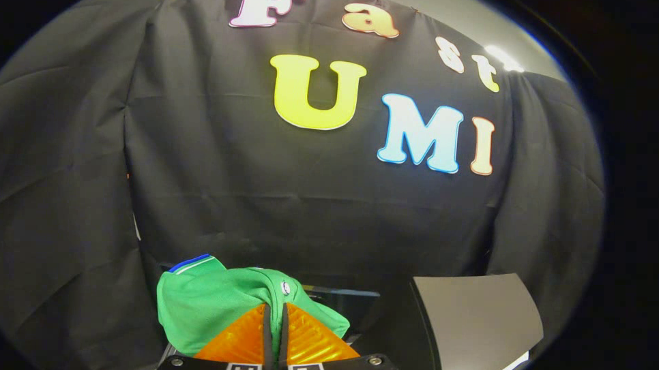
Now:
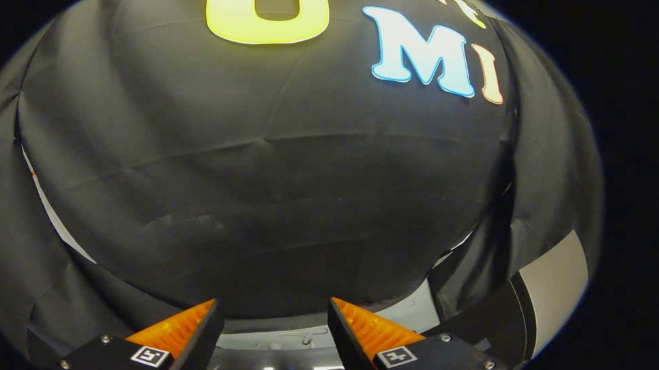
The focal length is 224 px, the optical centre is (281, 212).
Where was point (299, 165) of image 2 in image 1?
[316, 216]
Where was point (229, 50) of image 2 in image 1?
[287, 128]
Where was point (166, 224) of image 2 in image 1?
[217, 238]
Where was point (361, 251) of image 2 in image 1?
[351, 286]
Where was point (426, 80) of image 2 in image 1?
[417, 161]
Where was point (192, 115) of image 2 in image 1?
[256, 172]
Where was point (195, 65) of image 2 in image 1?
[264, 138]
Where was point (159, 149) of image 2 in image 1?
[229, 188]
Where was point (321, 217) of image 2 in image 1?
[325, 254]
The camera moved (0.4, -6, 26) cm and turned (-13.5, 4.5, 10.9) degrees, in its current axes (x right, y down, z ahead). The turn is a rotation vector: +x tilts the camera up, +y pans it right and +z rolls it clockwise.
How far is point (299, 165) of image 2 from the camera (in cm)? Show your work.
Match in image 1: (316, 216)
Lens distortion: too large to triangulate
Depth by eye ≈ 52.6 cm
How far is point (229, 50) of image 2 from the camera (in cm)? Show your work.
Match in image 1: (287, 128)
Lens distortion: too large to triangulate
Depth by eye ≈ 33.3 cm
